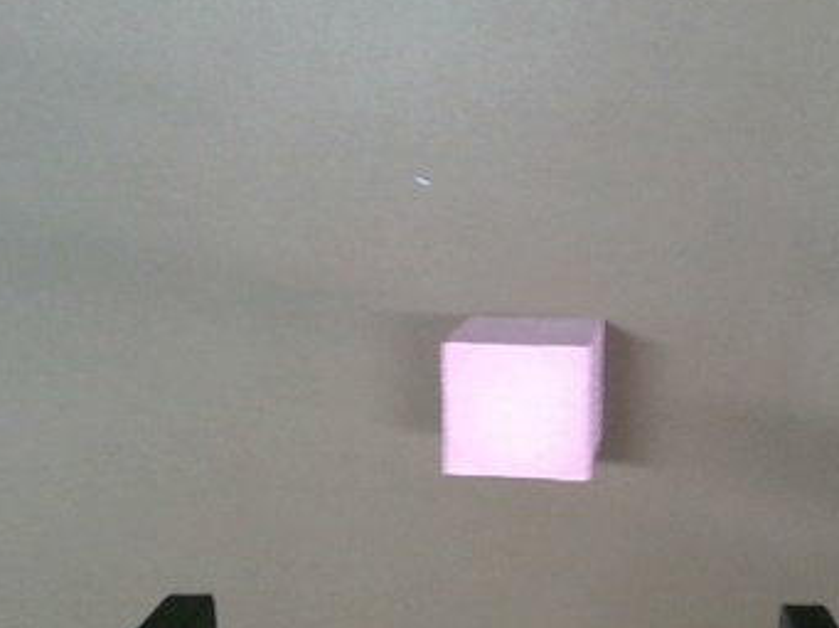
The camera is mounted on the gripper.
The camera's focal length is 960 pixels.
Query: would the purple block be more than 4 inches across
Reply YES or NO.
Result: NO
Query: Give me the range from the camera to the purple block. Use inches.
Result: Roughly 15.9 inches
